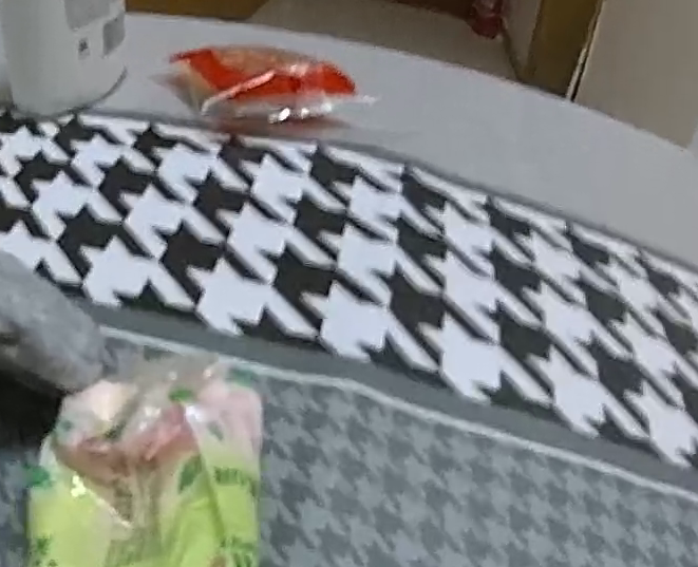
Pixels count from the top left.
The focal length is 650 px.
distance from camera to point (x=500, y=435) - 170 mm
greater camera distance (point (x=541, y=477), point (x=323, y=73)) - point (x=323, y=73)
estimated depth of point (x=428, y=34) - 3139 mm
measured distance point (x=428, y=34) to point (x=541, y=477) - 3282 mm
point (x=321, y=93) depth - 273 mm
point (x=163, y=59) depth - 328 mm
